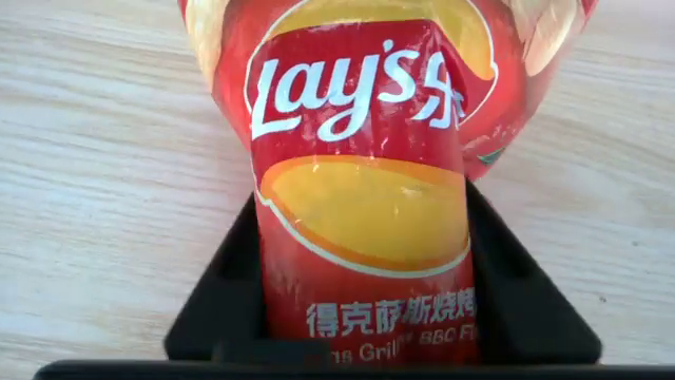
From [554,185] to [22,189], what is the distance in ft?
0.77

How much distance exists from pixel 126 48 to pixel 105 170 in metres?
0.07

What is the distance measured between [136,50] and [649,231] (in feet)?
0.84

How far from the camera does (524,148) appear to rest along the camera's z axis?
0.536 ft

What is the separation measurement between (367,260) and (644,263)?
0.486 feet

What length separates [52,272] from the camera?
140 millimetres

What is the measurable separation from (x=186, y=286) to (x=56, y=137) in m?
0.09

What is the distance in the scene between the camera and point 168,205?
0.15 metres

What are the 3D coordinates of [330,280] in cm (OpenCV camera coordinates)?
(-0.1, 2.0, 7.3)

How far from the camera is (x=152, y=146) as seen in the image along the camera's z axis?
6.12 inches

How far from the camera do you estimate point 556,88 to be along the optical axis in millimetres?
176

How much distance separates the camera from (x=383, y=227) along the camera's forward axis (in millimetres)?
74

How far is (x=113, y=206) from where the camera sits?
0.15 m

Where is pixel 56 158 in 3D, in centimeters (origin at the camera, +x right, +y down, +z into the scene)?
(-12.4, -1.3, 15.2)

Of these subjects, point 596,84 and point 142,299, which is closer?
point 142,299

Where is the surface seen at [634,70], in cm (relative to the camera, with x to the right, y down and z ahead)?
(16.0, -6.3, 18.3)

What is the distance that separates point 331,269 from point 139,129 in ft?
0.43

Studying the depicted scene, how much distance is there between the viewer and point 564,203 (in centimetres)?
15.5

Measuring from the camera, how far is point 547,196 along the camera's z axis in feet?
0.51

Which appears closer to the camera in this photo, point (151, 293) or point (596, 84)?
point (151, 293)
